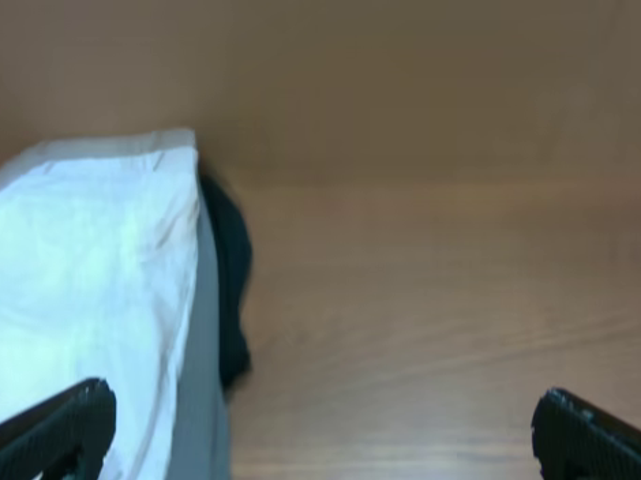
[request] how much to move the arm left or right and up or down so it lines up with the grey garment at x=199, y=437
Answer in a sentence.
[reply] Move 3.8 inches to the left and 8.1 inches down.
[request] To get my fingers lined up with the black garment at x=233, y=247, which way and how far do I move sideways? Tell me briefly.
[reply] Around 4.1 inches to the left.
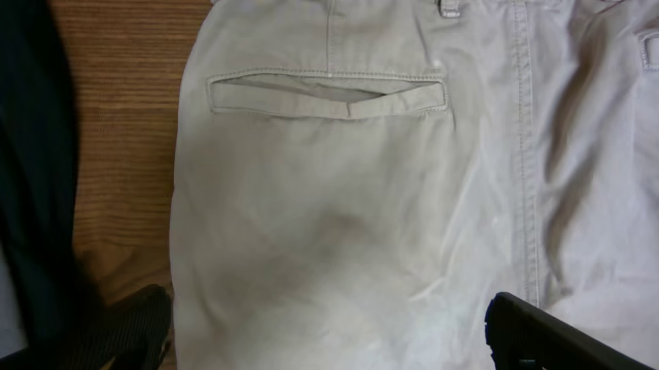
[request] To get my fingers lined up with the grey garment at x=387, y=199, which way and how far do I move sideways? Tell me briefly.
[reply] Around 1.6 inches to the right.
